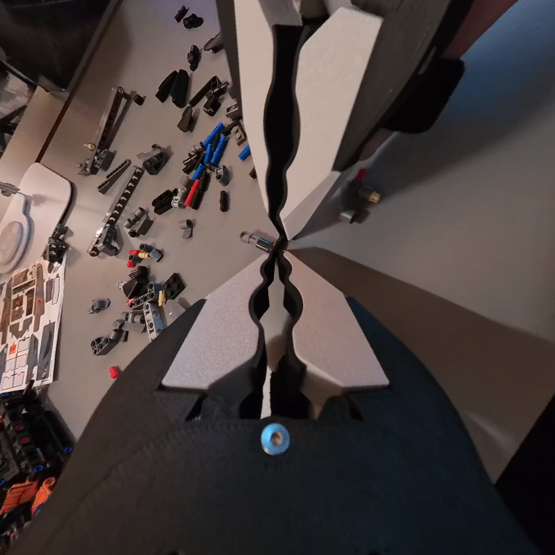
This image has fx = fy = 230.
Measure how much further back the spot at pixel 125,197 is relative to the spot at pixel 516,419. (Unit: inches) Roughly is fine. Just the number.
6
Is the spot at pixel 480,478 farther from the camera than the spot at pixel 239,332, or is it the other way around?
spot at pixel 239,332
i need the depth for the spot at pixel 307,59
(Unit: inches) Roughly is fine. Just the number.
3
